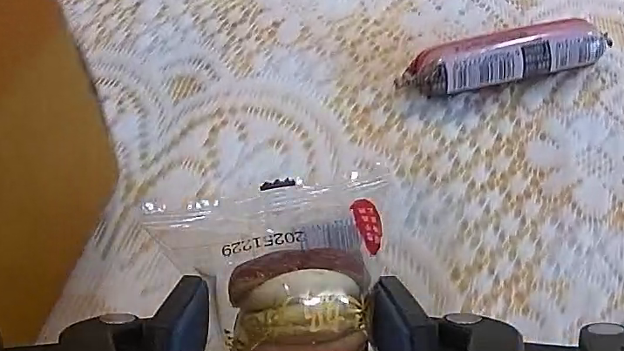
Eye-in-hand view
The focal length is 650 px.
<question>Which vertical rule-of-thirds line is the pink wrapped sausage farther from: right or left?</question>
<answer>Left</answer>
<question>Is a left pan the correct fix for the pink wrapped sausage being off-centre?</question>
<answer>No</answer>
